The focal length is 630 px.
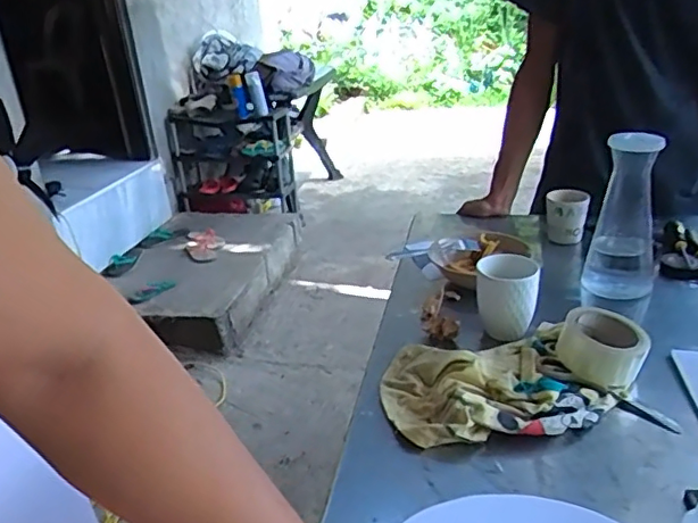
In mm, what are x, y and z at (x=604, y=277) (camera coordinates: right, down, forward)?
(417, 27, 1033)

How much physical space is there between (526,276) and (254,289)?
187.4 cm

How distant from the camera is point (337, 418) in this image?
200.1 centimetres

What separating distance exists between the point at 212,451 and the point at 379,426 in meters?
0.411

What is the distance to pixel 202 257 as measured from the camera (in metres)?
2.800

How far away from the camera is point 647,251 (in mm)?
997

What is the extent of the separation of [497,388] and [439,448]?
106 millimetres

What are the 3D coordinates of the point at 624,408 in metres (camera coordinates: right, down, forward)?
(0.327, 0.175, 0.749)

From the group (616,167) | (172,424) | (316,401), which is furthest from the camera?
(316,401)

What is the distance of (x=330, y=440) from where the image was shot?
198.1 cm

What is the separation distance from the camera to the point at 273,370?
2.240 meters

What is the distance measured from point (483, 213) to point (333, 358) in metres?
1.052

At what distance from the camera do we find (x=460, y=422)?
0.695 metres

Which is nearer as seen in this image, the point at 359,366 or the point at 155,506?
the point at 155,506

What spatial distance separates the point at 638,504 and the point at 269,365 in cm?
173.8

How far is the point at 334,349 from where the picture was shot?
224.8cm

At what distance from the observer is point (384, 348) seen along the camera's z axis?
0.905 meters

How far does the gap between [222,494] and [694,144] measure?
1.244 meters

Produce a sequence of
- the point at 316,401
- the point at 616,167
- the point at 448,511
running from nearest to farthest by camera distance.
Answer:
the point at 448,511, the point at 616,167, the point at 316,401

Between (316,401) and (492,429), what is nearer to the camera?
(492,429)

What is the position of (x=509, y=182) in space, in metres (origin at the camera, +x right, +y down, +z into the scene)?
(0.325, -0.160, 1.277)

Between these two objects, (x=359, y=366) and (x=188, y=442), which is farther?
(x=359, y=366)

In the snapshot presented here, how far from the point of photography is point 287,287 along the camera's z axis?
9.344 feet
